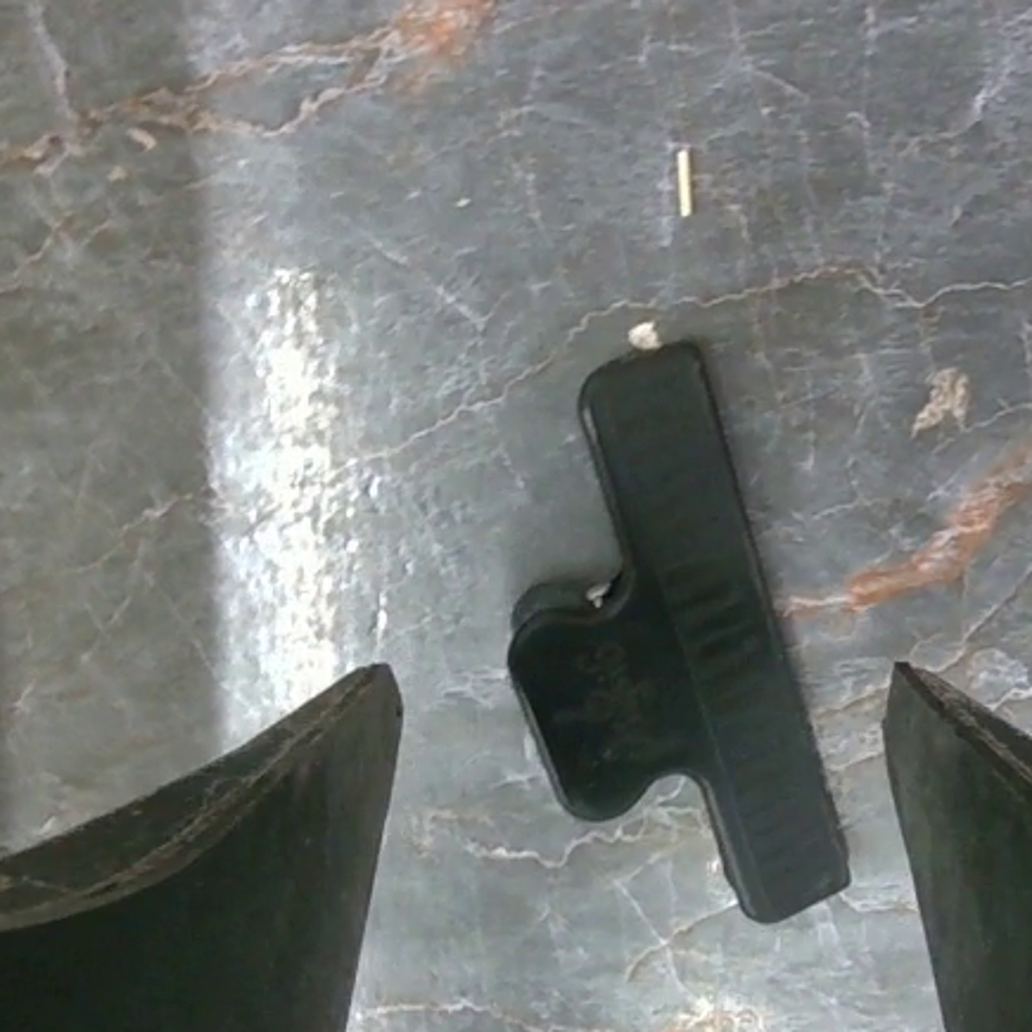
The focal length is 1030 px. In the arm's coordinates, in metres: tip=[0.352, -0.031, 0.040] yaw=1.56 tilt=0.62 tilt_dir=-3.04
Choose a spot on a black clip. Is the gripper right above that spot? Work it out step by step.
Black clip: pixel (655, 686)
Going straight down, the gripper lands at: (652, 647)
Error right in the image ≈ 0.000 m
Error up in the image ≈ -0.007 m
Image right, in the arm's axes = (cos(yaw), sin(yaw)) = (cos(1.56), sin(1.56)) = (0.011, 1.000)
Image up, in the arm's axes = (-sin(yaw), cos(yaw)) = (-1.000, 0.011)
Move = error right × image right + error up × image up = 0.000 × (0.011, 1.000) + (-0.007) × (-1.000, 0.011) = (0.007, 0.000) m
Goal = tip + move = (0.352, -0.031) + (0.007, 0.000) = (0.359, -0.031) m
Length of the move = √(0.007² + 0.000²) = 0.007 m
Lined up (within 0.02 m)? 0.007 < 0.02, so yes
